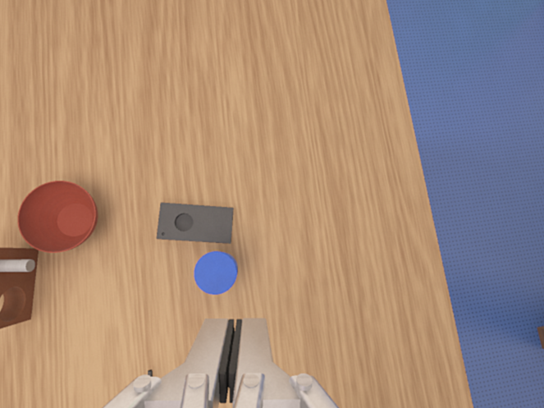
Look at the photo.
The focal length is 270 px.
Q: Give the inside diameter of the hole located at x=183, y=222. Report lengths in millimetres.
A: 27
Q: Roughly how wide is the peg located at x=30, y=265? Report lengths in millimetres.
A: 14
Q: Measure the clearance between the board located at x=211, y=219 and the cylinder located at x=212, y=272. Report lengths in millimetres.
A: 13
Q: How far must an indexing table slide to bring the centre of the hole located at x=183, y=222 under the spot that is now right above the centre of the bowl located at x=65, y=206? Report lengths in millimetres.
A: 154
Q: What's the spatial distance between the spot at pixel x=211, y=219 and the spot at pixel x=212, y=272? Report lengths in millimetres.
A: 97
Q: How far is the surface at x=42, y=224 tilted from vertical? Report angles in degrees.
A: 37
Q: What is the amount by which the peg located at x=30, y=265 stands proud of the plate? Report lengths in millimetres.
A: 35
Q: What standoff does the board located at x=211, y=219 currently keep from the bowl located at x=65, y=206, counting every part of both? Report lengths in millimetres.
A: 75
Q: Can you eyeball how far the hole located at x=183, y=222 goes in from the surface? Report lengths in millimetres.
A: 8
